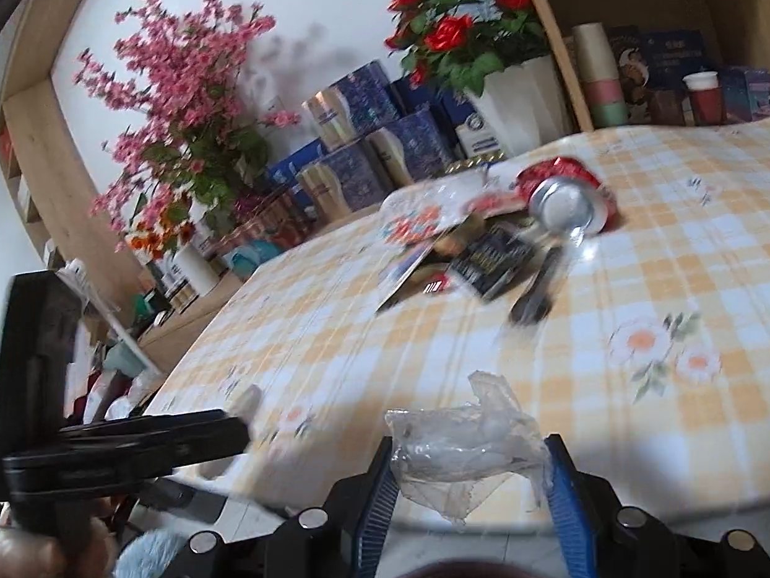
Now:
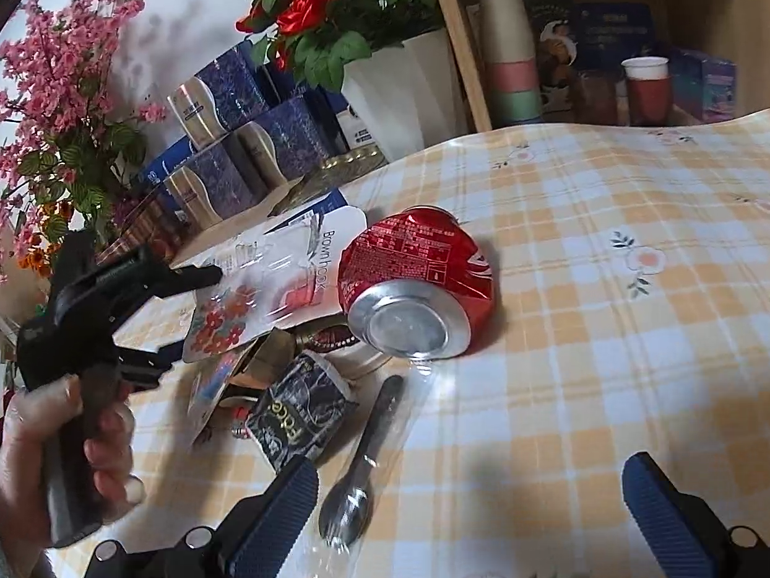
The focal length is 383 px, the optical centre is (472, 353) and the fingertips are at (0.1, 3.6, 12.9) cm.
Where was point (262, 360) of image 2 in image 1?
[463, 231]
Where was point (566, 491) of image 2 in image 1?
[679, 280]
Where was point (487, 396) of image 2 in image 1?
[620, 249]
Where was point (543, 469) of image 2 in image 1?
[663, 273]
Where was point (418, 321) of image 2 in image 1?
[576, 203]
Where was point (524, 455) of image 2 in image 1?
[649, 268]
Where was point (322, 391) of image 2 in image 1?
[513, 242]
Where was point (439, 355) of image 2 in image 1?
[587, 231]
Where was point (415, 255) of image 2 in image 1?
[569, 172]
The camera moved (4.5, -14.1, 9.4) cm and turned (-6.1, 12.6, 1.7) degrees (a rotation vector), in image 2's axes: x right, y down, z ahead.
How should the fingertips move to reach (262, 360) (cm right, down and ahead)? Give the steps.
Match in image 1: (463, 231)
Lens distortion: large, but it mostly cancels out here
Without the rotation = (463, 231) rotated by (6.1, -12.6, -1.7) degrees = (370, 181)
Shift in y = 181 - 360 = -179 px
Pixels from centre = 181 - 353 = -172 px
Depth = (focal length × move down - pixels from centre × move ahead) / shift = (383 × (-14.1) - (-172) × 9.4) / (-179) = (-5400.3 - (-1616.8)) / (-179) = -3783.5 / (-179) = 21.1 cm
Right of the camera ≈ -12.9 cm
Down from the camera ≈ 0.4 cm
Offset = (right, down, depth) - fingertips = (-12.9, 0.4, 21.1) - (0.1, 3.6, 12.9) = (-13.0, -3.2, 8.2) cm
Between the fingers? no
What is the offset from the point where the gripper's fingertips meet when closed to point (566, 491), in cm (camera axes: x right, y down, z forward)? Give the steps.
Match in image 1: (679, 280)
Lens distortion: too large to triangulate
Depth ≈ 15.8 cm
Right of the camera ≈ 4.2 cm
Down from the camera ≈ 6.1 cm
Offset = (right, down, depth) - fingertips = (4.2, 6.1, 15.8) - (0.1, 3.6, 12.9) = (4.1, 2.5, 2.9) cm
Between the fingers? no
